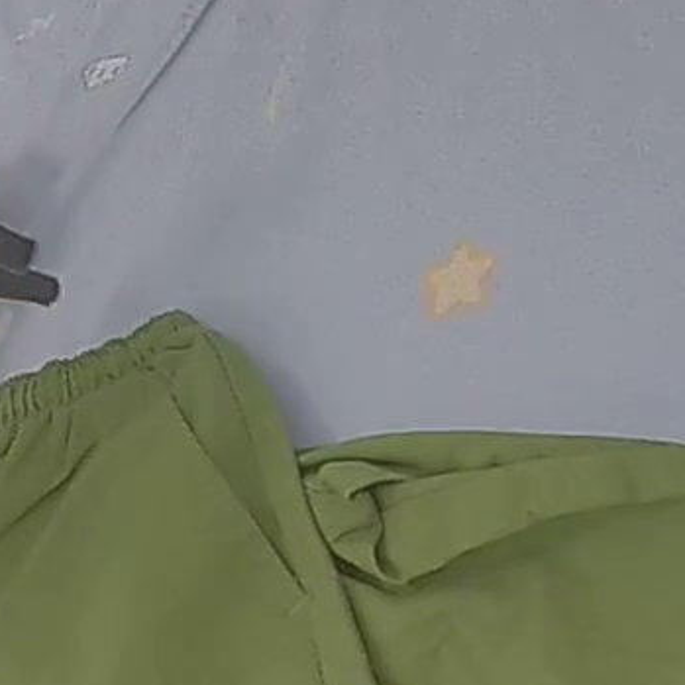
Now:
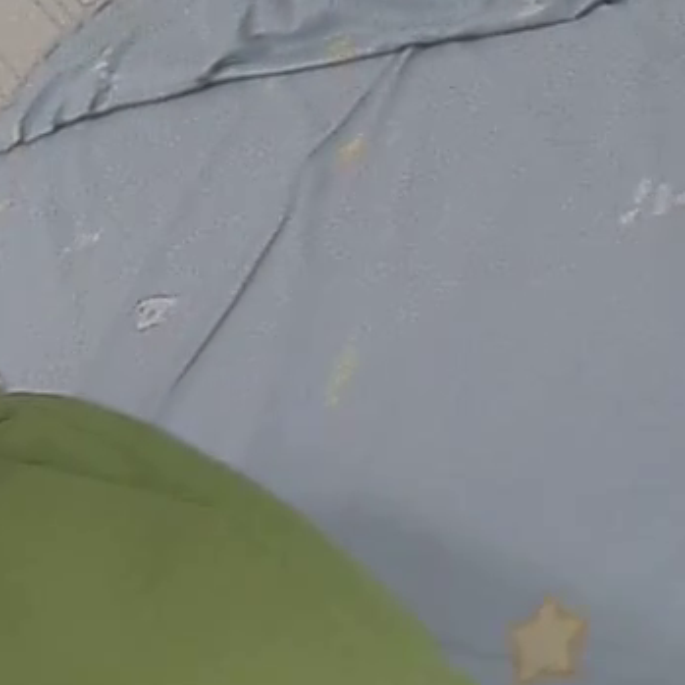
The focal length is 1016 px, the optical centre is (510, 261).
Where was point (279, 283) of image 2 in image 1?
[221, 29]
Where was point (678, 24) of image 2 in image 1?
out of view
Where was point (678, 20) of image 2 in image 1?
out of view
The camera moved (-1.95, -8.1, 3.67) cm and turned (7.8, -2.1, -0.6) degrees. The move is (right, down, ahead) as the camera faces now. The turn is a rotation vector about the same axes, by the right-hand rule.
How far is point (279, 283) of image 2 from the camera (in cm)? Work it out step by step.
Match in image 1: (221, 29)
Lens distortion: too large to triangulate
Depth by eye ≈ 65.5 cm
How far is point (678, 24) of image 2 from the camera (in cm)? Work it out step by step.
Match in image 1: out of view, so can't triangulate
Depth by eye ≈ 64.2 cm
